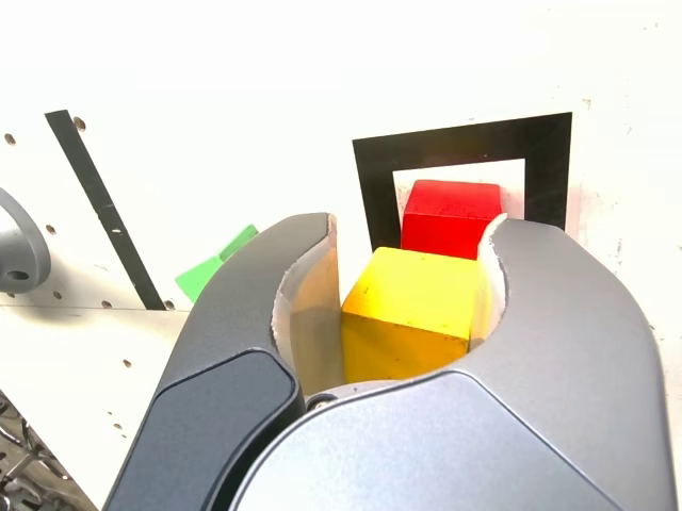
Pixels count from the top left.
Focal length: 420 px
> how far away is the point at (18, 410) from the camera in this shot
Give it in cm. Just the number.
48.9
> how far away is the point at (499, 58) from the camera in this shot
Give it in cm. Just the number.
17.0
> how far away is the point at (529, 161) from the camera in this shot
Give it in cm. Just the number.
18.7
> how far away is the point at (162, 320) from the camera in this shot
Give it in cm. Just the number.
32.3
> how far away is the point at (188, 448) from the camera in this shot
Give it in cm. Just the number.
6.1
